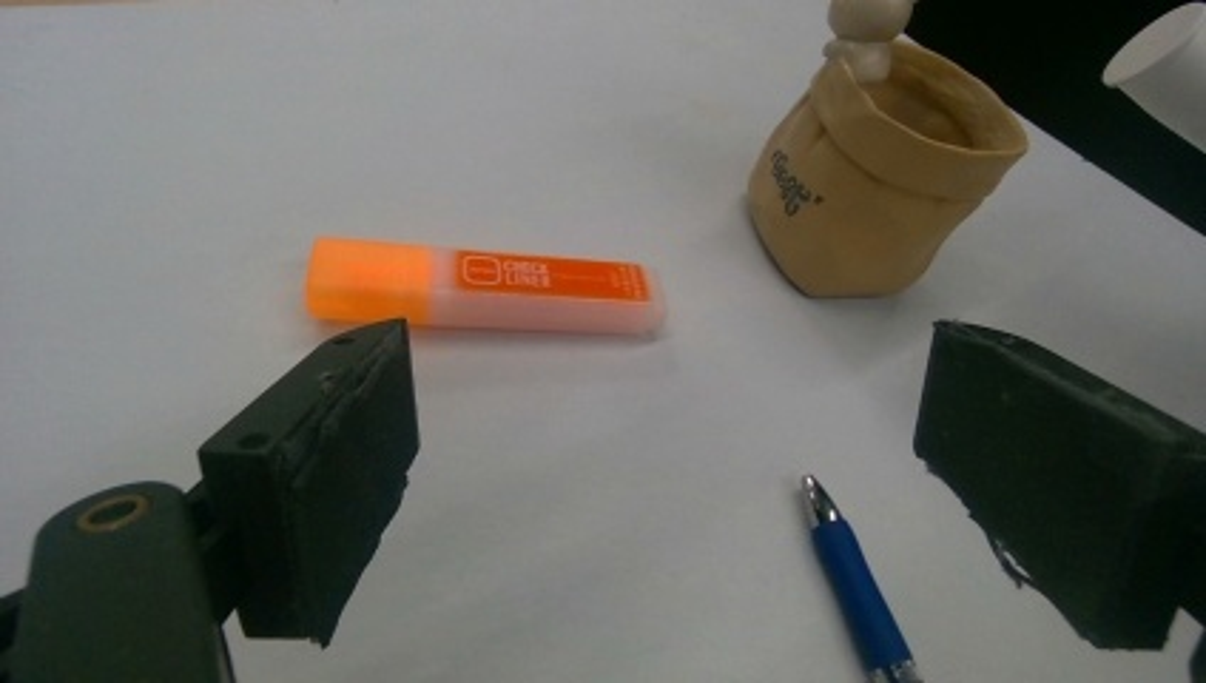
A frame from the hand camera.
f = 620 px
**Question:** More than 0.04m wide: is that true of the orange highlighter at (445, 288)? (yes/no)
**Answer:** no

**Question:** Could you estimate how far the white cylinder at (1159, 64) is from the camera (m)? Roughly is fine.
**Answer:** approx. 0.18m

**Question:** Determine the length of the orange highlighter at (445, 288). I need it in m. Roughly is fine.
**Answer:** approx. 0.11m

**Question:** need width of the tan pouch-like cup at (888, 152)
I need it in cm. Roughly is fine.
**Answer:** approx. 10cm

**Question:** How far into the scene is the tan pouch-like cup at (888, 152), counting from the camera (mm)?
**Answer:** approx. 202mm

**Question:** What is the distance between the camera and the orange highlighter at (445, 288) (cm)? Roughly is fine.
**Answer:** approx. 19cm

